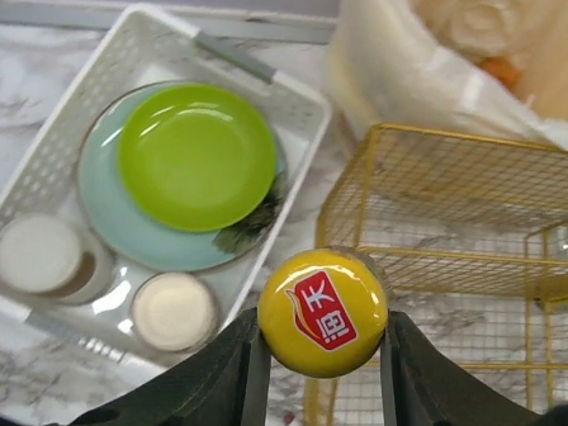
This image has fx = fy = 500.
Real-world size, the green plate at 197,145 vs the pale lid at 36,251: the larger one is the green plate.
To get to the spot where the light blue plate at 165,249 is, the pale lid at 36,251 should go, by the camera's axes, 7.1 cm right, 0.4 cm up and 9.0 cm forward.
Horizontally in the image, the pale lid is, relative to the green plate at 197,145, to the left.
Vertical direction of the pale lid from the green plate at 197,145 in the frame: down
